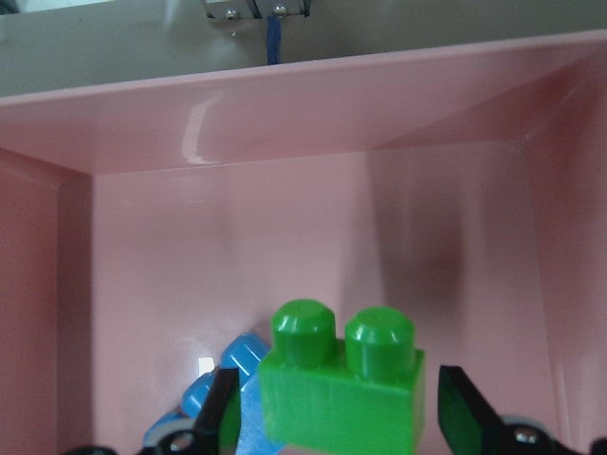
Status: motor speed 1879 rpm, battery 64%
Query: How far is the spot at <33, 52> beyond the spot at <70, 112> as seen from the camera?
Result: 11.0 cm
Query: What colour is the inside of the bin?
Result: Pink
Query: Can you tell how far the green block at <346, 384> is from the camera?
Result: 14.3 cm
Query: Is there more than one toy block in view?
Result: Yes, there is more than one toy block in view.
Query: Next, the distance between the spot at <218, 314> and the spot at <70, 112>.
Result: 14.1 cm
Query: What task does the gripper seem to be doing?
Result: It seems to be picking up or placing a toy block in a bin.
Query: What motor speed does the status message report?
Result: 1879 rpm
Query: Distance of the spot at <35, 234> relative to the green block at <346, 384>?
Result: 23.6 cm
